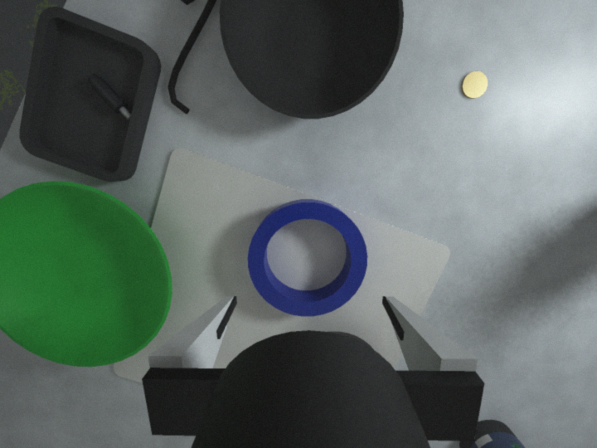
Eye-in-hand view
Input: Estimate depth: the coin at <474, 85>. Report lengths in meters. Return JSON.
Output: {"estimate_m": 0.239}
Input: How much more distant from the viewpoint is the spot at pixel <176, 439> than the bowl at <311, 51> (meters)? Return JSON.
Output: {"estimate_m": 0.080}
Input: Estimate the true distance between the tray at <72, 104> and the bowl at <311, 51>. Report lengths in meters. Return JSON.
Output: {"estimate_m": 0.207}
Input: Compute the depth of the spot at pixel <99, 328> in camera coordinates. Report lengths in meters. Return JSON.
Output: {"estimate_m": 0.266}
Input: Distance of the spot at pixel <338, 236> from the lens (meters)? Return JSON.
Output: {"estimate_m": 0.264}
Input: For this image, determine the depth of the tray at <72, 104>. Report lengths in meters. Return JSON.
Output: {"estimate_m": 0.238}
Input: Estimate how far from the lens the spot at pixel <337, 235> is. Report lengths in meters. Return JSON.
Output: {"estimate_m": 0.264}
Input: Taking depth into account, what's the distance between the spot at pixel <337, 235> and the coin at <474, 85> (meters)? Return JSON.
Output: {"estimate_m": 0.174}
